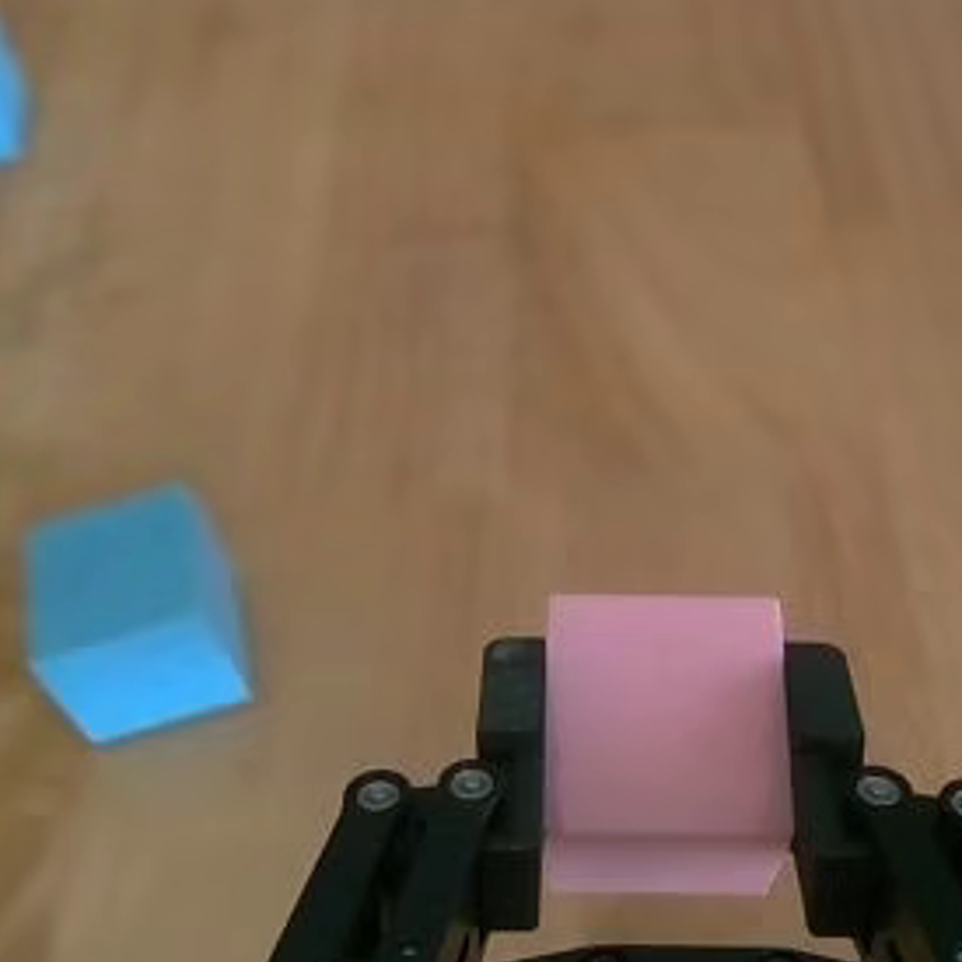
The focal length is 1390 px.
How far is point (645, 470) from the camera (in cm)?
28.4
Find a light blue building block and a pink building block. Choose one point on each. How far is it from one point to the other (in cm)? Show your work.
Light blue building block: at (138, 606), depth ≈ 23.7 cm
Pink building block: at (662, 736), depth ≈ 16.2 cm
Difference across the image ≈ 8.5 cm
Depth difference = 23.7 - 16.2 = 7.5 cm
Straight-line distance = √(difference across the image² + depth difference²) = √(8.5² + 7.5²) = 11.3 cm
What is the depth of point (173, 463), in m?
0.297
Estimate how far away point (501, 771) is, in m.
0.145
